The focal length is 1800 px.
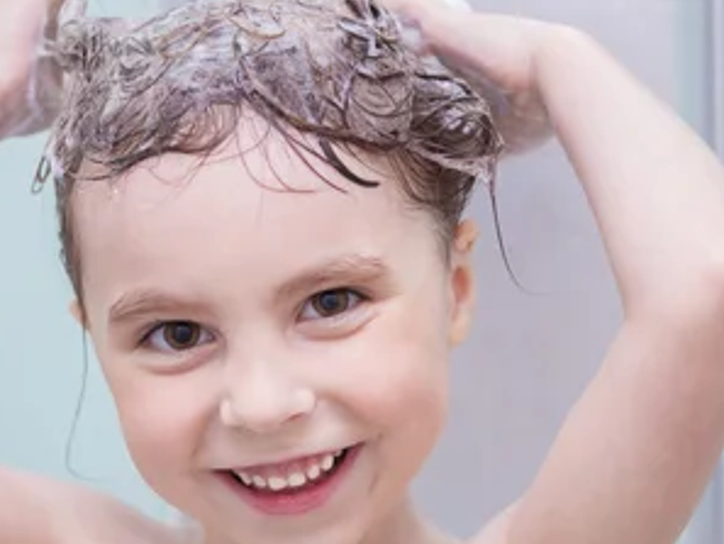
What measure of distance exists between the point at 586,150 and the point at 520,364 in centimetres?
28

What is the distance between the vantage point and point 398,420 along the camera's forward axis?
2.39 feet

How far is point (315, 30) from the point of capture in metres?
0.76

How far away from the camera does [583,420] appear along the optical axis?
74 cm

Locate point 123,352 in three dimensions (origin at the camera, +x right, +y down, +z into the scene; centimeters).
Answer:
(-10, 3, 74)

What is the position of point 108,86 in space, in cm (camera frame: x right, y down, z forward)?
(-11, -8, 76)

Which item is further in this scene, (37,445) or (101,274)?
(37,445)

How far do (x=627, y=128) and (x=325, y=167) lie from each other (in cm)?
14

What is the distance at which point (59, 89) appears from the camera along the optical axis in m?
0.91

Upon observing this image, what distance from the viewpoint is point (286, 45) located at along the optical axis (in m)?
0.74

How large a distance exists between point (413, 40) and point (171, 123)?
7.1 inches

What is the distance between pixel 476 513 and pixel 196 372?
37 cm

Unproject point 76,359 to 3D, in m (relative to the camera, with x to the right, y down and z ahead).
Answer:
(-0.19, 0.06, 1.18)

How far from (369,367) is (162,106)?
0.14 m

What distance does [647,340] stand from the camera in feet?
2.34

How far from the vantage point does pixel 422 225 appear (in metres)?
0.76

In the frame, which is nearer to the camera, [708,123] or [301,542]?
[301,542]

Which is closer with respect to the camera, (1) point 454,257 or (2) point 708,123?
(1) point 454,257

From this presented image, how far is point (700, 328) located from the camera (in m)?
0.71

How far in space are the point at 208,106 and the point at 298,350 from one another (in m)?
0.11

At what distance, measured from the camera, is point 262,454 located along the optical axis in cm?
72

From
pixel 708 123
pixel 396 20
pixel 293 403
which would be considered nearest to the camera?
pixel 293 403

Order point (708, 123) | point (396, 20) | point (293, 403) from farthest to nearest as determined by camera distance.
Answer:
point (708, 123)
point (396, 20)
point (293, 403)
